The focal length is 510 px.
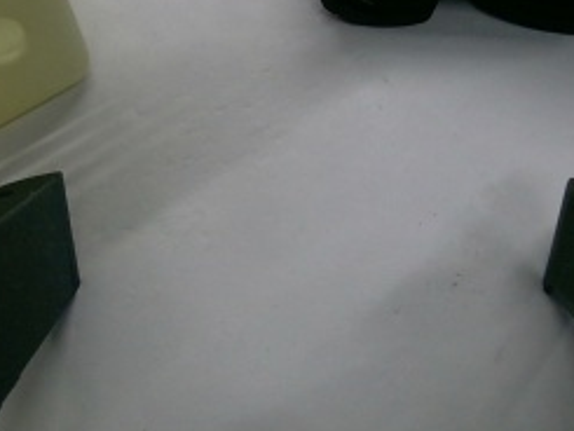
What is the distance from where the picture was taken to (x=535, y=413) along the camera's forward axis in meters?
0.09

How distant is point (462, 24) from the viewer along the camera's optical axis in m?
0.13

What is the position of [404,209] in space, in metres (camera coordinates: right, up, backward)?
(0.024, 0.001, -0.104)

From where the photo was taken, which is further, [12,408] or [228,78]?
[228,78]

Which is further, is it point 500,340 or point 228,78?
point 228,78

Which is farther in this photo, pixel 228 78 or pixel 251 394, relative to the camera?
pixel 228 78

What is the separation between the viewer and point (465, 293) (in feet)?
0.32

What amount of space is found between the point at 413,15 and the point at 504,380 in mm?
84

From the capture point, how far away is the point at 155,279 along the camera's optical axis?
96mm

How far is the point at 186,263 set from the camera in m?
0.10

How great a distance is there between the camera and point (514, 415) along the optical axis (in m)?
0.09

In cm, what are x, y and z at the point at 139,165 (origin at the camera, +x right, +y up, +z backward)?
(-3.1, 1.1, -10.6)

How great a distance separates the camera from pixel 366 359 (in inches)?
3.61

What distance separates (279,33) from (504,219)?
67 mm

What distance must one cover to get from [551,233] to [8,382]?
100 millimetres

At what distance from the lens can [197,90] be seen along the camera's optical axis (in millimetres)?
114

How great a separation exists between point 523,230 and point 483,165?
16 millimetres

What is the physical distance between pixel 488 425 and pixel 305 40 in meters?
0.09

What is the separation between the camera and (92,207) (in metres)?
0.10

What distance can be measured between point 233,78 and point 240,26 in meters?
0.02

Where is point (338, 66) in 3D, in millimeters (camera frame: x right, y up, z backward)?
(12, 35, -119)
